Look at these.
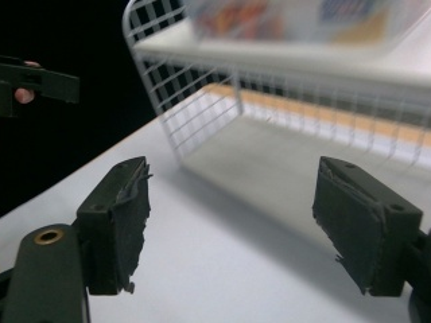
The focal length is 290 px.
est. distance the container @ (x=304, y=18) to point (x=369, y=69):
0.060 meters
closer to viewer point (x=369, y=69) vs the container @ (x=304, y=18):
Point (x=369, y=69)
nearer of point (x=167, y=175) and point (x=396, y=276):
Point (x=396, y=276)
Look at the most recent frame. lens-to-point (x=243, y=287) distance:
0.305 meters
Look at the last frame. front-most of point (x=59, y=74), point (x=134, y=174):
Point (x=134, y=174)
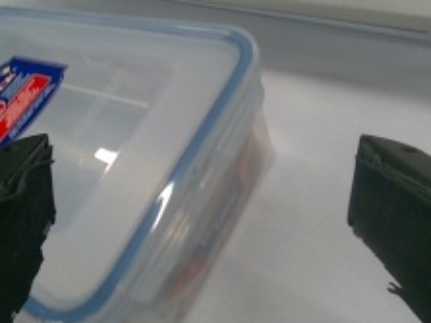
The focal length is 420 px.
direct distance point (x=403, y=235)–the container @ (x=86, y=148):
0.106 meters
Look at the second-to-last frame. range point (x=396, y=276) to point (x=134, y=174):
0.073 meters
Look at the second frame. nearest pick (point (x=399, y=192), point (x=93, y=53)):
Point (x=399, y=192)
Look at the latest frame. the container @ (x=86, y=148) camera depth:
0.149 meters
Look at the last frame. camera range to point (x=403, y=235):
0.085 meters
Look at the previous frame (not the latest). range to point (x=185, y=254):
0.352 meters
